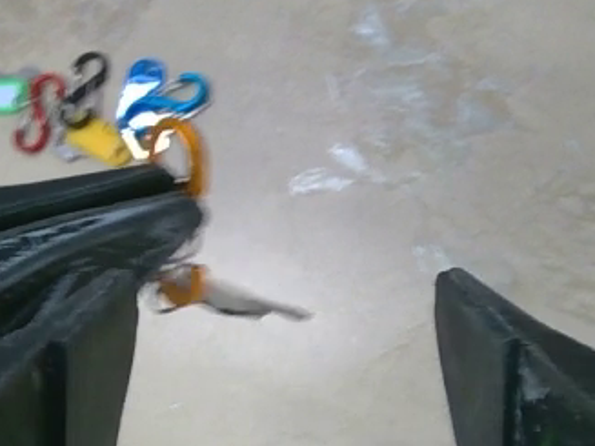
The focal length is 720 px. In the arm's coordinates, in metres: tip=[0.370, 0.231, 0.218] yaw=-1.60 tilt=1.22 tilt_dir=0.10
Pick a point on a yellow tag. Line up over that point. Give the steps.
Yellow tag: pixel (99, 139)
Where the gripper would land: (431, 365)
Gap right in the image ~ -0.182 m
Gap up in the image ~ 0.135 m
Image right, in the arm's axes = (cos(yaw), sin(yaw)) = (cos(-1.60), sin(-1.60)) = (-0.029, -1.000)
Image up, in the arm's axes = (-sin(yaw), cos(yaw)) = (1.000, -0.029)
Move = gap right * image right + gap up * image up = -0.182 * (-0.029, -1.000) + 0.135 * (1.000, -0.029) = (0.140, 0.178) m
Goal = tip + move = (0.370, 0.231) + (0.140, 0.178) = (0.510, 0.409) m
Length of the move = sqrt(0.140**2 + 0.178**2) = 0.226 m
Lined up before the move (within 0.02 m)? 0.226 >= 0.02, so no
